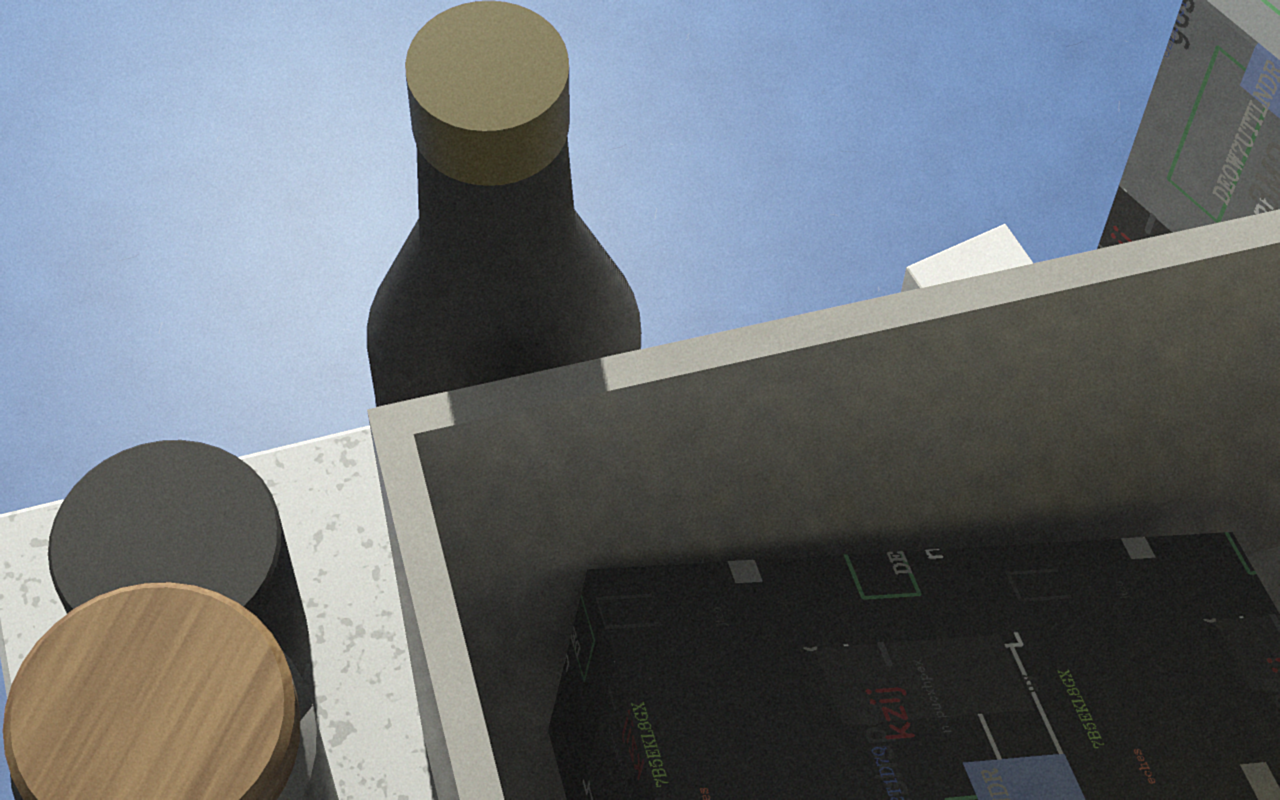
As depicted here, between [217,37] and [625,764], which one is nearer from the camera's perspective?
[625,764]

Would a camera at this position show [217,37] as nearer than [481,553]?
No

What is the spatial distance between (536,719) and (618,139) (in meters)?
1.142

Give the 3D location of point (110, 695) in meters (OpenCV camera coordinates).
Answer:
(-0.109, 0.061, 0.473)

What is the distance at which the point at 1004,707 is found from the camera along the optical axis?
0.510 m

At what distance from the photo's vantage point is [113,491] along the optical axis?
22.02 inches

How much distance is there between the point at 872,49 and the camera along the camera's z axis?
1.749 meters

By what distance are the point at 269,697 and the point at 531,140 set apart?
134 millimetres

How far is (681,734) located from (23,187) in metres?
1.289

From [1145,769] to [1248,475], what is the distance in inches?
4.18

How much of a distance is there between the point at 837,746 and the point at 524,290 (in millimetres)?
122

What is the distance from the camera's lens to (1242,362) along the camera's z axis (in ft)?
1.710

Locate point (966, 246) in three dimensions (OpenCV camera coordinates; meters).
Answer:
(0.091, -0.043, 0.640)

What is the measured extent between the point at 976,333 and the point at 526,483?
9.9cm

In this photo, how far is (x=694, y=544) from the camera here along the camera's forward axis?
52.8cm

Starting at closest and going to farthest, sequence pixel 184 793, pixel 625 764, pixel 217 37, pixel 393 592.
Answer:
1. pixel 184 793
2. pixel 625 764
3. pixel 393 592
4. pixel 217 37

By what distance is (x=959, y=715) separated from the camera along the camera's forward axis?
0.506 metres

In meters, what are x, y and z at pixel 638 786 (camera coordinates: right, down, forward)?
(0.000, 0.082, 0.486)

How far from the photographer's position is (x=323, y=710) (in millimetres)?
602

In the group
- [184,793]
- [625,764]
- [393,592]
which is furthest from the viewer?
[393,592]

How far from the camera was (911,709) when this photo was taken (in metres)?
0.505

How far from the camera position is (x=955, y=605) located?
1.742 ft
